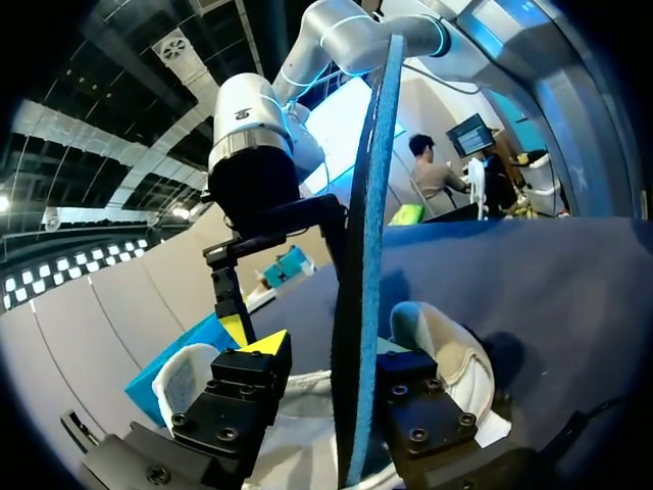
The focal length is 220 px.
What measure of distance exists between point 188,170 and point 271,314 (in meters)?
6.07

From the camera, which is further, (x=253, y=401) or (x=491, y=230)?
(x=491, y=230)

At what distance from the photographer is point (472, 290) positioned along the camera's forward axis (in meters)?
0.23

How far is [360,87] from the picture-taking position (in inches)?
55.52

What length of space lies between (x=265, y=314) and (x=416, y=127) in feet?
7.80

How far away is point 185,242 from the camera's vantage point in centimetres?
229.3

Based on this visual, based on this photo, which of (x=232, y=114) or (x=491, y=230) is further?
(x=491, y=230)

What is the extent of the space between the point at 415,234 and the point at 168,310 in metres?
2.46

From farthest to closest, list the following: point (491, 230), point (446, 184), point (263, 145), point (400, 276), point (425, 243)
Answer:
point (446, 184) > point (425, 243) > point (400, 276) > point (491, 230) > point (263, 145)

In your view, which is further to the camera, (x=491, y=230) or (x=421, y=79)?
(x=421, y=79)

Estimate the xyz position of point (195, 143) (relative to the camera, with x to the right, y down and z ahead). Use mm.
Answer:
(-3366, -2776, 4382)

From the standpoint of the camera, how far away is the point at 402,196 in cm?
204.6

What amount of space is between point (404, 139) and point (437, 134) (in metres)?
0.60

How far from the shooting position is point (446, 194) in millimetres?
1542

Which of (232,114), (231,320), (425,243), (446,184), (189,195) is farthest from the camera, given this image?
(189,195)

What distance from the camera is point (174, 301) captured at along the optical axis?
195.7 centimetres

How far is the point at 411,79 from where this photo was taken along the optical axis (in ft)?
6.32

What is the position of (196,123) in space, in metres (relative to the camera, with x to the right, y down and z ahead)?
(-2.983, -2.955, 3.722)

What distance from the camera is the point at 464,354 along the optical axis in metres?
0.07

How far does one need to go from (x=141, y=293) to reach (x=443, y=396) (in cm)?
262.7

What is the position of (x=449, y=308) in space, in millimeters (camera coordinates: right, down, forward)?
(158, 74, 234)

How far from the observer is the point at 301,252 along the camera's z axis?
6.069ft

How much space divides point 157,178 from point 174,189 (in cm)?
85.4
